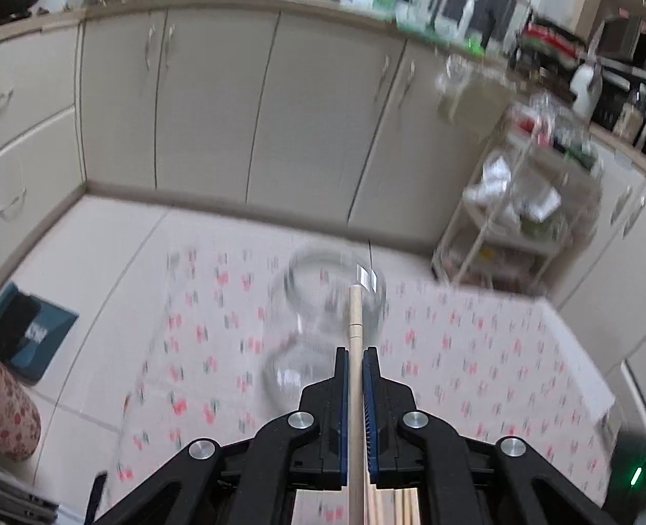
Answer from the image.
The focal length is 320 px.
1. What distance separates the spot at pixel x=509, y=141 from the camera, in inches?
29.7
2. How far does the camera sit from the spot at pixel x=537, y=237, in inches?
32.6
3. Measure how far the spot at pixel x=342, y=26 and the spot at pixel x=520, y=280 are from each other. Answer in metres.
1.030
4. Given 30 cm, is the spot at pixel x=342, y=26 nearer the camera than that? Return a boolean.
False
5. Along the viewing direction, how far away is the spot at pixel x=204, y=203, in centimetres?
114.1
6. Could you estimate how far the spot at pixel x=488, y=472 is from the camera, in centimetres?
5.8
